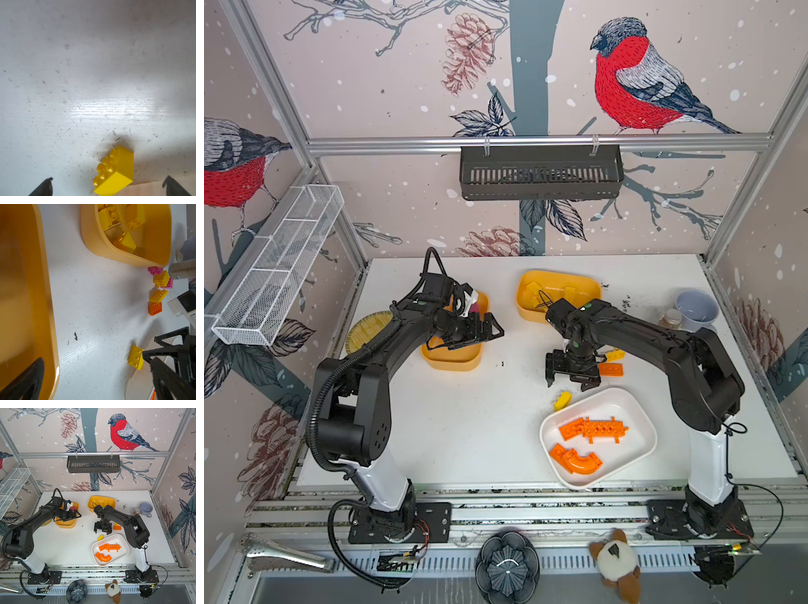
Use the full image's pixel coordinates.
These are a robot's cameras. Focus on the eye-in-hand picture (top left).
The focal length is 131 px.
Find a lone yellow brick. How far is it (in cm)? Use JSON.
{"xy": [114, 172], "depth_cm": 12.3}
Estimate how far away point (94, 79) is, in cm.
11.3
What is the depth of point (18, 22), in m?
0.10
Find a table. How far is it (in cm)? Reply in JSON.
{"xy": [65, 86], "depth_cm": 12.2}
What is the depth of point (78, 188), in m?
0.21
